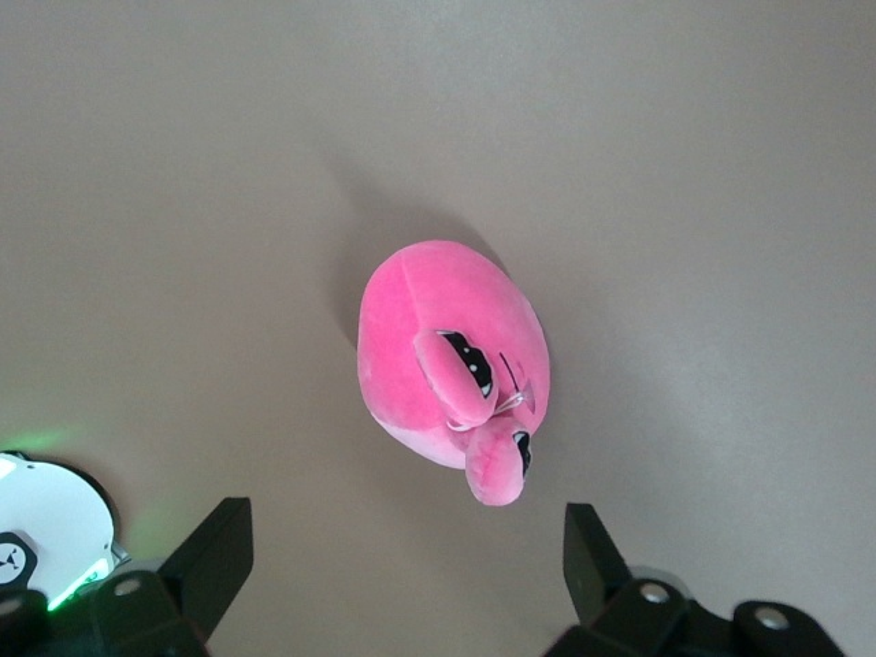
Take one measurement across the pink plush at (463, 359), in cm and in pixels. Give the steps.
Physical size: about 14.4 cm
Edges: (402, 443), (516, 289)
Apparent size = sqrt((516 - 402)^2 + (443 - 289)^2) = 192 px
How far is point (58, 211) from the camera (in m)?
0.495
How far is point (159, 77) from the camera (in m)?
0.446
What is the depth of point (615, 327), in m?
0.473
